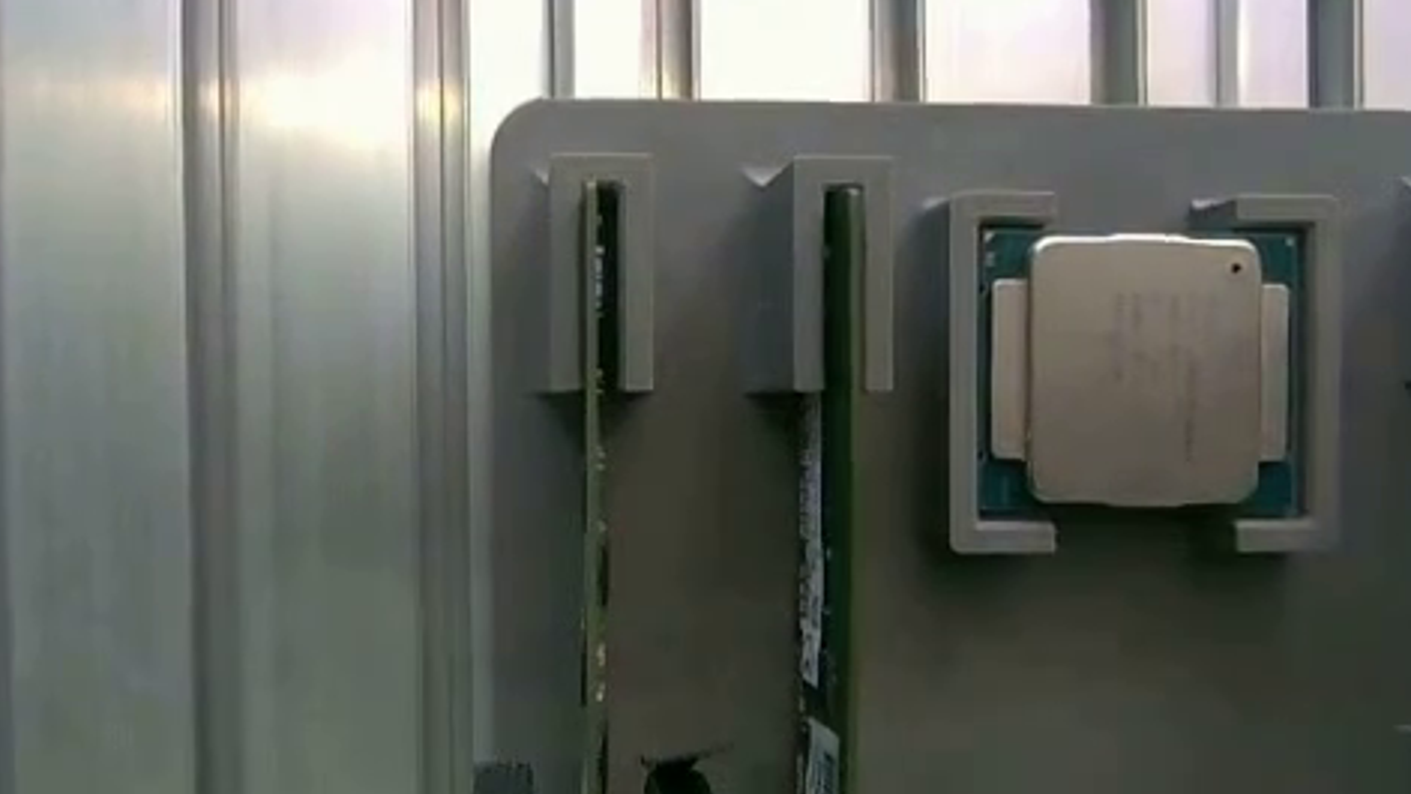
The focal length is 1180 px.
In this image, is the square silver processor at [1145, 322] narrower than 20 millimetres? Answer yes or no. No
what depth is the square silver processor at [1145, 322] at 7.3 inches
